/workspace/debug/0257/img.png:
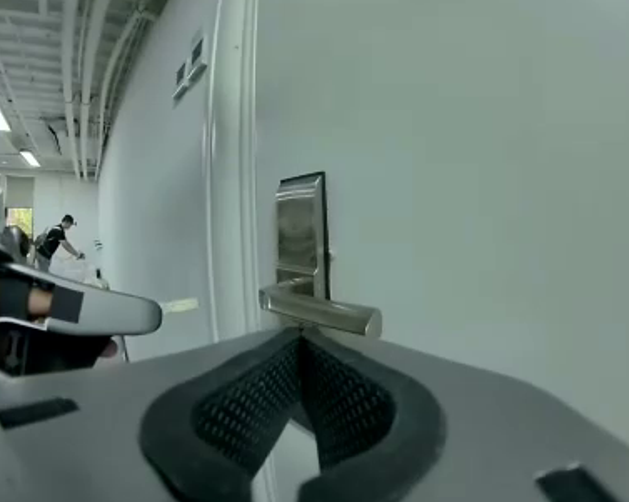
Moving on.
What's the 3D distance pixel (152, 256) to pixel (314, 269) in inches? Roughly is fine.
~30 inches.
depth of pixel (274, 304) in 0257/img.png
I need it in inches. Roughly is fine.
~9 inches.
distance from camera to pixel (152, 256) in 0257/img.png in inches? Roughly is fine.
~31 inches.
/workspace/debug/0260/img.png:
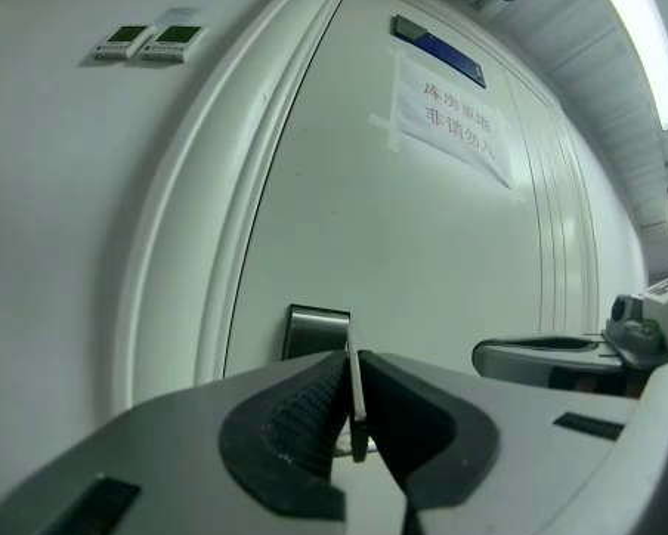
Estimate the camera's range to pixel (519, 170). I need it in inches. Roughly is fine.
~16 inches.
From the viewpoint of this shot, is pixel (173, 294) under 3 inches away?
No.
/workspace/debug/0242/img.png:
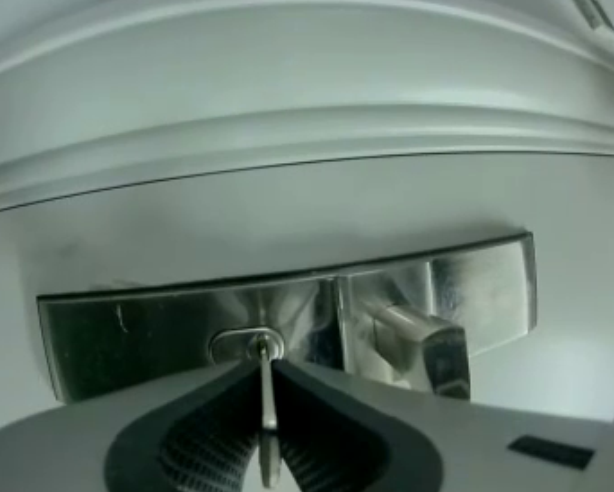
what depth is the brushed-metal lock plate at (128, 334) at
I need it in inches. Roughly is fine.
~5 inches.
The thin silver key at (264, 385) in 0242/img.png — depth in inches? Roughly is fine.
~4 inches.
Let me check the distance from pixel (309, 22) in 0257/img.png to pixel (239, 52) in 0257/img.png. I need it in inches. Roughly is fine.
~6 inches.
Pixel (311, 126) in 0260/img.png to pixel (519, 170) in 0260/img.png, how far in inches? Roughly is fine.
~19 inches.
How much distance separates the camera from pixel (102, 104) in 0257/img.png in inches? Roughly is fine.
~61 inches.
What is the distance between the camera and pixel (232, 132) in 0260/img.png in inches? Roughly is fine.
~9 inches.
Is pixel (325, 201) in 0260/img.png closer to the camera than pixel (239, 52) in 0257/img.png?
Yes.
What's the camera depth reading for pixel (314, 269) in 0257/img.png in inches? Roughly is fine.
~10 inches.
